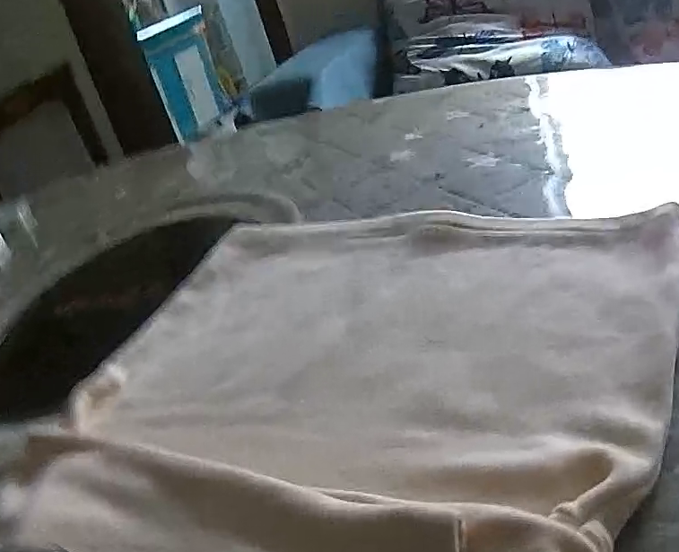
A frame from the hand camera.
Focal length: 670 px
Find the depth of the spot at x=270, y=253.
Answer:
15.8 inches
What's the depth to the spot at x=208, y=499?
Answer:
8.6 inches
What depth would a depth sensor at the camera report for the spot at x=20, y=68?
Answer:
98.4 inches
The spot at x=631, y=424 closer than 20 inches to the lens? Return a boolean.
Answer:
True
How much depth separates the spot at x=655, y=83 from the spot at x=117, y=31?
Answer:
78.5 inches
